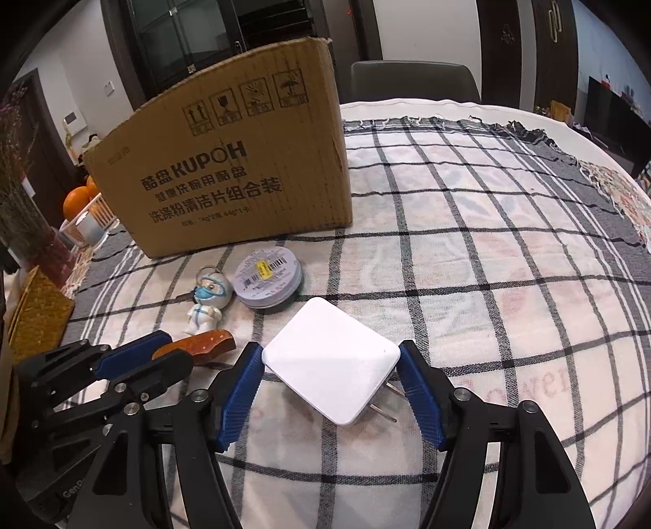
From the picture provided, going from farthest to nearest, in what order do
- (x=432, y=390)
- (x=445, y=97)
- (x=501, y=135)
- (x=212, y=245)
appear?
(x=445, y=97) > (x=501, y=135) > (x=212, y=245) > (x=432, y=390)

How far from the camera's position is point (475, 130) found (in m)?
0.320

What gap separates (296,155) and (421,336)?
13.9 centimetres

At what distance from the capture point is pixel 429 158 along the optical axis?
0.874 feet

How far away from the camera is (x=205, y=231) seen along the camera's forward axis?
8.14 inches

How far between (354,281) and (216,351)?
10.2 centimetres

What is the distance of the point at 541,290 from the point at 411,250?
110 millimetres

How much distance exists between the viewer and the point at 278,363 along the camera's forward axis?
105mm

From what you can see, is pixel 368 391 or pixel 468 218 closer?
pixel 368 391

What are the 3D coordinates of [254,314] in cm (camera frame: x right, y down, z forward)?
(-5.2, 2.4, 17.1)

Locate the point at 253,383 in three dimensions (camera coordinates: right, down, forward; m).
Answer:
(-0.032, 0.043, 0.096)

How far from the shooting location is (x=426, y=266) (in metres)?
0.170

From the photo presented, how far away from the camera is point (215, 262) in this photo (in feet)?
0.704

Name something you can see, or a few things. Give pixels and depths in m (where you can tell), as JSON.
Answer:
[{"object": "yellow woven box", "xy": [37, 313]}, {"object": "cardboard box", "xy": [228, 163], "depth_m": 0.153}, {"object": "chair", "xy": [411, 81], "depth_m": 0.483}, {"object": "white plug charger", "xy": [332, 360], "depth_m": 0.104}]

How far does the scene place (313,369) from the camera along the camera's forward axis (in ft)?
0.336

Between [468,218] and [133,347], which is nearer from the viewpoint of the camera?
[133,347]

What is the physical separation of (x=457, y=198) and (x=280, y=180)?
165 mm

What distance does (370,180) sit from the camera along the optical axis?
24.9 centimetres
